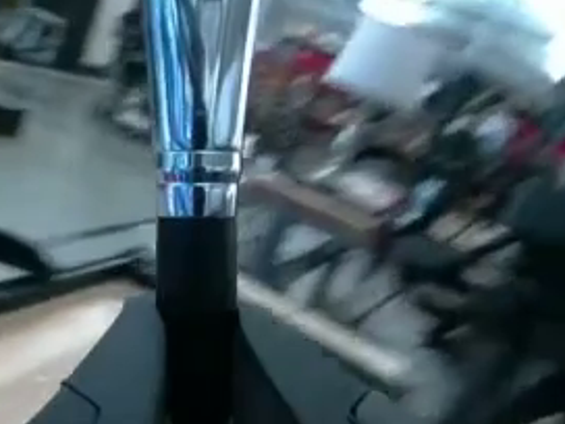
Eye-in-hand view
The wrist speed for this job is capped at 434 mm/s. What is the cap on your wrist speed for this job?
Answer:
My wrist speed is capped at 434 mm/s.
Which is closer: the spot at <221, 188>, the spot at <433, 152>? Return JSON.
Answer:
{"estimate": "spot at <221, 188>"}
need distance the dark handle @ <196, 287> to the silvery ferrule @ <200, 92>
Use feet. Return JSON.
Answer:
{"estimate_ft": 0.1}
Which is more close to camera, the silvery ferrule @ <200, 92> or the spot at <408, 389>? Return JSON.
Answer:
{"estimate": "silvery ferrule @ <200, 92>"}
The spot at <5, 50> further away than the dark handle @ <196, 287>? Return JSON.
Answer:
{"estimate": true}
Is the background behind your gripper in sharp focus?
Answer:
No, the background is blurred.
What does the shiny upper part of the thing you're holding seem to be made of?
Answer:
Polished metal
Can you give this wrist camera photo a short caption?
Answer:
Upright tool held before a blurry, cluttered room
